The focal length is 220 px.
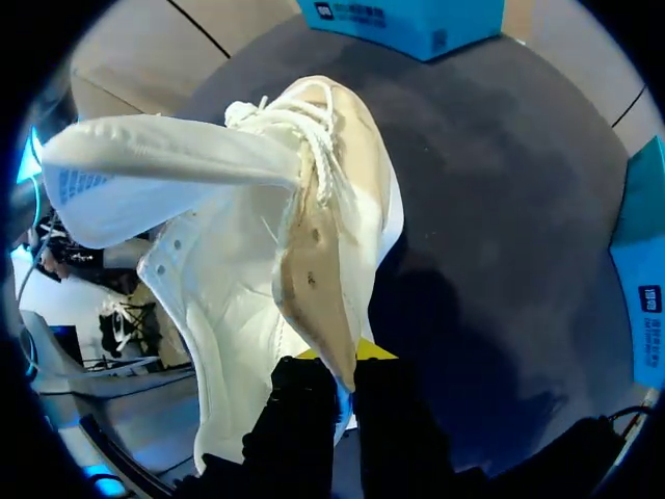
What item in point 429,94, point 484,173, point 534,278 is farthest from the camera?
point 429,94

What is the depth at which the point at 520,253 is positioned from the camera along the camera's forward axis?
185 millimetres

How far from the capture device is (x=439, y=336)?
0.202 m

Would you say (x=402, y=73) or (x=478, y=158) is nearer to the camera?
(x=478, y=158)

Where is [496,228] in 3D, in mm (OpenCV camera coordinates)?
(161, -30, 196)

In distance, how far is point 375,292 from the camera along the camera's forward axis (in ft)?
0.735

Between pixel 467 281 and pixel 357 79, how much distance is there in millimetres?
326

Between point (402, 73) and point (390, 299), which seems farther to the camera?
point (402, 73)

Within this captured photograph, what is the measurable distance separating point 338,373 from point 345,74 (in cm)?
39.5

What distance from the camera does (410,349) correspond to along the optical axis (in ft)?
0.681

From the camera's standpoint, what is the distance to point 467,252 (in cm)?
20.3

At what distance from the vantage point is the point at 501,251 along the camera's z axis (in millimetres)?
192

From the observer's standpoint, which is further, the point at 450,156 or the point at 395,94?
the point at 395,94

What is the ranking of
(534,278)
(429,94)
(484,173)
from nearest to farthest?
(534,278) → (484,173) → (429,94)

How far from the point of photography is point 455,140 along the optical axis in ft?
0.708

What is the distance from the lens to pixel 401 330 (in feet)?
0.698

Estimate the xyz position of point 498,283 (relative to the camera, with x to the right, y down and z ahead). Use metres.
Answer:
(0.159, 0.029, 0.190)

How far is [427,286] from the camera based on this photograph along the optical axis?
21.1 cm

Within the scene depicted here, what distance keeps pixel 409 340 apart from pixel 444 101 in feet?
1.009

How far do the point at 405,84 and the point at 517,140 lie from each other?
0.582 ft

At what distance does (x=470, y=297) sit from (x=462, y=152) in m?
0.167

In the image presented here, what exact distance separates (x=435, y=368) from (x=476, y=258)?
0.407 feet

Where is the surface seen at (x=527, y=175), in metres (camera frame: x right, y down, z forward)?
(0.222, -0.099, 0.187)
